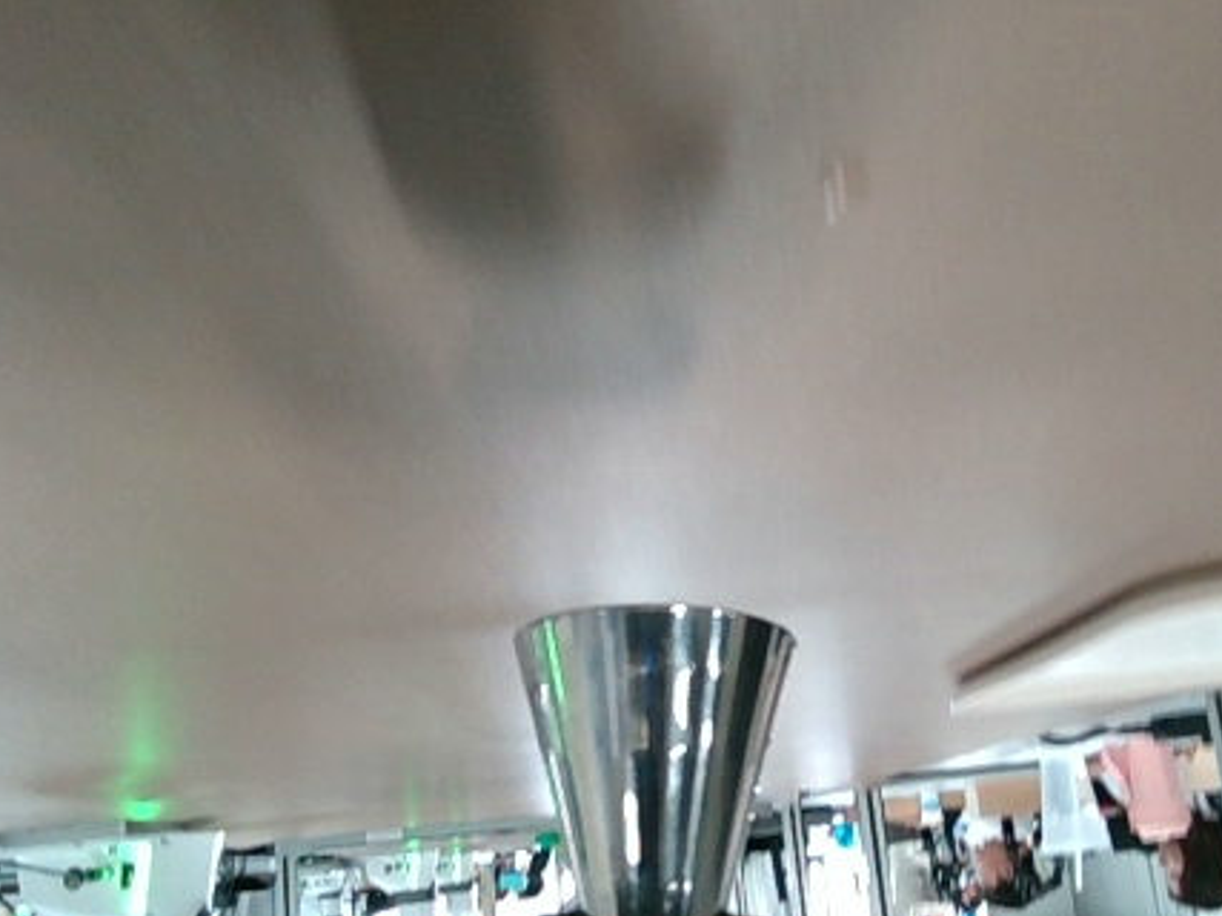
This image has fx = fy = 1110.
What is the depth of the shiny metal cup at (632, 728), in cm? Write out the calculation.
Physical size ≈ 4.2 cm
Endpoints: (587, 913), (663, 608)
Apparent size = √((663 − 587)² + (913 − 608)²) = 314 px
Distance = focal length × physical size ÷ apparent size = 1110 × 4.2 ÷ 314 = 14.8 cm
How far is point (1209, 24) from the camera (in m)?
0.119
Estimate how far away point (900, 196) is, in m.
0.146
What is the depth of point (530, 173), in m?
0.133
